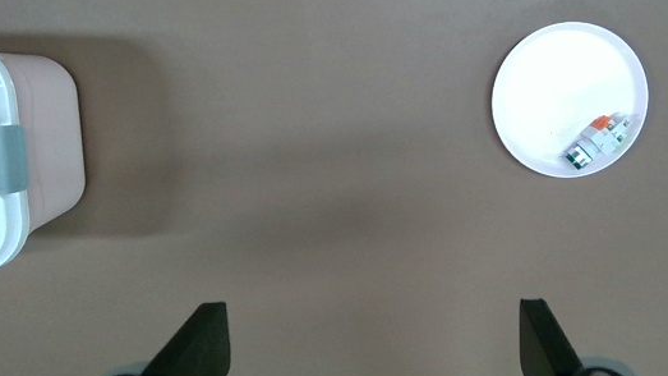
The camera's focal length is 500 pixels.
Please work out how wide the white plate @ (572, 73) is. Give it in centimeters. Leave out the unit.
18.5
